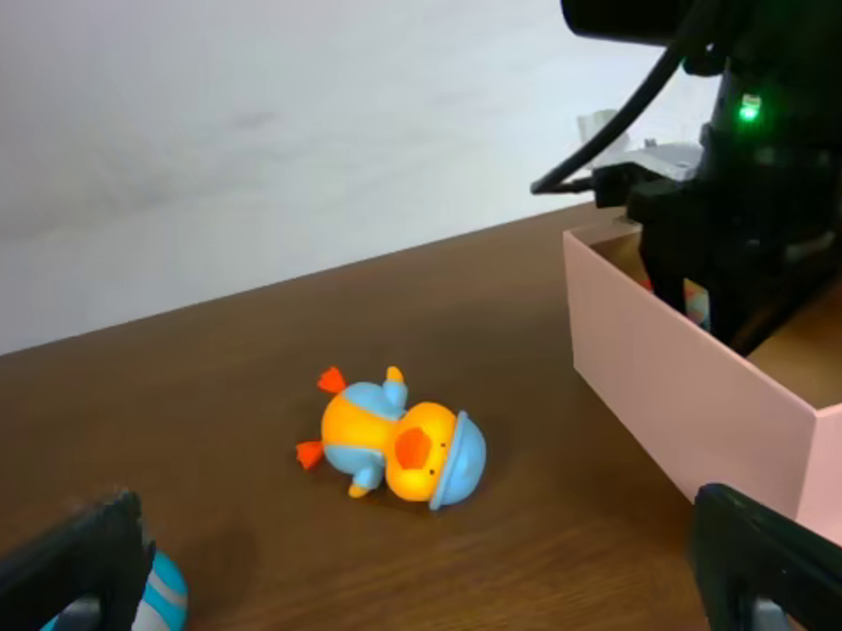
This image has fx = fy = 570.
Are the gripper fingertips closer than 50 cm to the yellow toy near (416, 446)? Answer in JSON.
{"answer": true}
